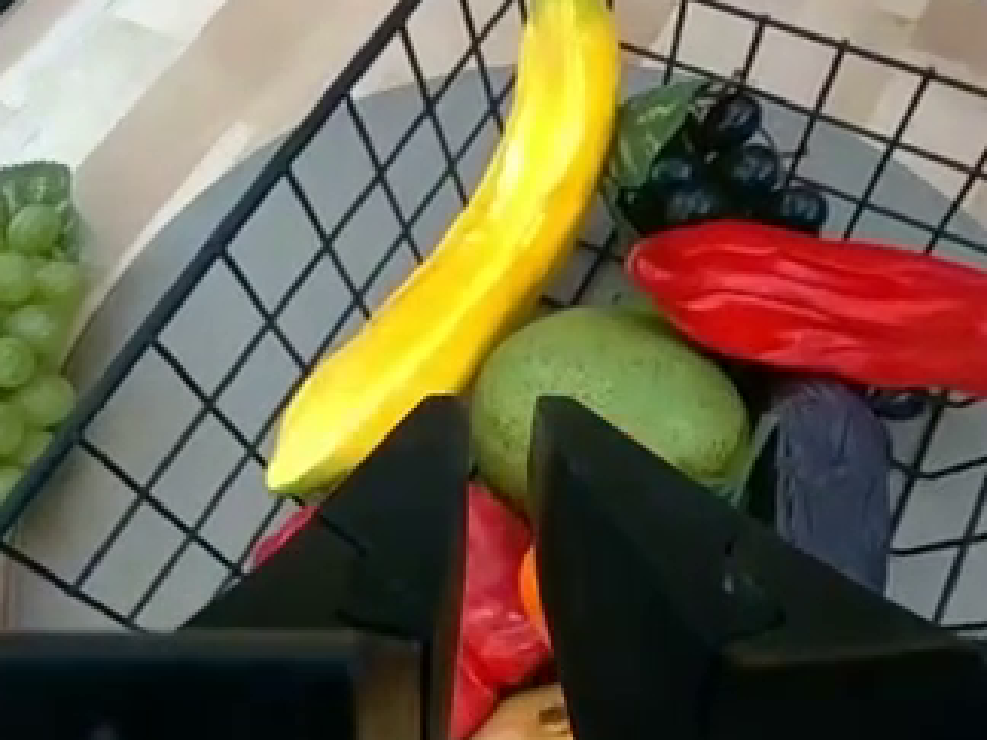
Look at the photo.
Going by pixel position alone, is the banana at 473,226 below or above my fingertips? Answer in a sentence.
In the picture, the banana at 473,226 is above the fingertips.

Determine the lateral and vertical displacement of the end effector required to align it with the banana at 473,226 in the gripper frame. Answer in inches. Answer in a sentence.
It's 0.4 inches right and 1.3 inches down in the gripper's frame.

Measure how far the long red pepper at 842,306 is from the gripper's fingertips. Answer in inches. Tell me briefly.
About 7.8 inches from the long red pepper at 842,306.

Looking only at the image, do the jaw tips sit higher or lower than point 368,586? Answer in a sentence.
The jaw tips are higher in the image.

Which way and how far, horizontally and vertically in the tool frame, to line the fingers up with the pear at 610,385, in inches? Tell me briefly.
It's 1.8 inches right and 2.4 inches down.

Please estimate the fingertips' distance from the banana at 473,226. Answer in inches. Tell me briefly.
Approximately 7.8 inches.

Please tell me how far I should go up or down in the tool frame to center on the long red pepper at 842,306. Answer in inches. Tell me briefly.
Shift 1.7 inches down.

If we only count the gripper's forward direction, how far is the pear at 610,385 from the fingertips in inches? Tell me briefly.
About 5.7 inches.

